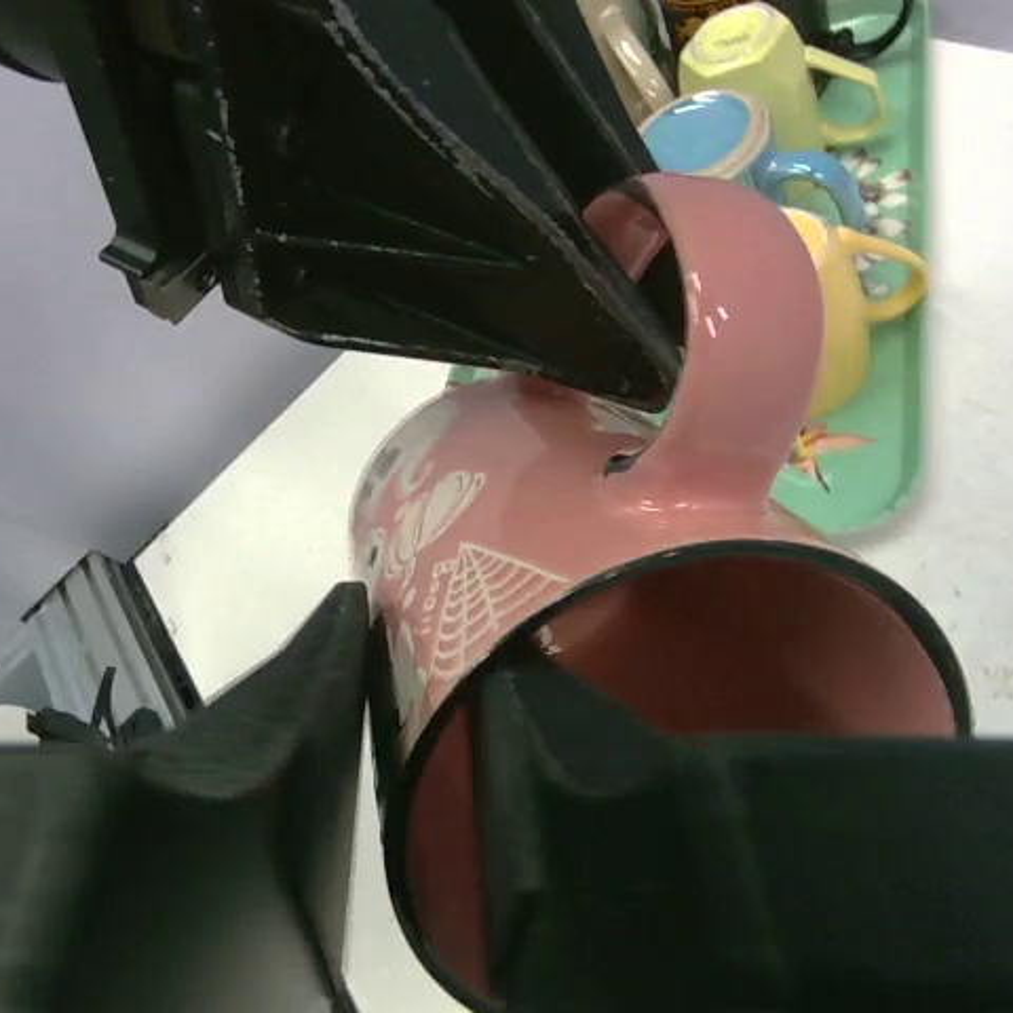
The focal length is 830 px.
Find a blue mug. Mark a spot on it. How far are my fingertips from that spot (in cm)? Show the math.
Where the fingertips would meet: at (418, 608), depth ≈ 14.9 cm
Blue mug: at (714, 136), depth ≈ 45.8 cm
Ahead = object depth - fingertip depth = 45.8 - 14.9 = 30.9 cm
Right of the fingertips ≈ 15.8 cm
Down from the fingertips ≈ -22.3 cm
Total distance = √(ahead² + right² + down²) = √(30.9² + 15.8² + (-22.3)²) = 41.3 cm
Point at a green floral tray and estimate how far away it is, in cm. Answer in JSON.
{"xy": [853, 469], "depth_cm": 45.2}
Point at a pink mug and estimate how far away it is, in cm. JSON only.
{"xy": [526, 507], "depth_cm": 12.6}
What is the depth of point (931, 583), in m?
0.409
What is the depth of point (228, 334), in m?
0.711
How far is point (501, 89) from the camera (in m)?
0.138
